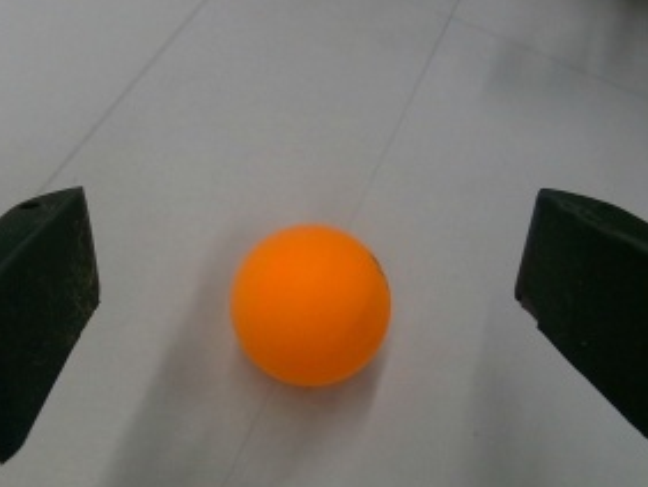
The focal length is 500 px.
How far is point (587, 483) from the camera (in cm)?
13.5
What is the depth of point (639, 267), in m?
0.07
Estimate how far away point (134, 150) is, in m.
0.17
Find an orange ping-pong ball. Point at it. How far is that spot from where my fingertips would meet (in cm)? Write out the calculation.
Where the fingertips would meet: at (296, 235), depth: about 10.8 cm
Orange ping-pong ball: at (311, 304), depth: about 11.0 cm
Ahead = object depth - fingertip depth = 11.0 - 10.8 = 0.2 cm
Right of the fingertips: about 0.3 cm
Down from the fingertips: about 1.5 cm
Straight-line distance = sqrt(ahead^2 + right^2 + down^2) = sqrt(0.2^2 + 0.3^2 + 1.5^2) = 1.5 cm
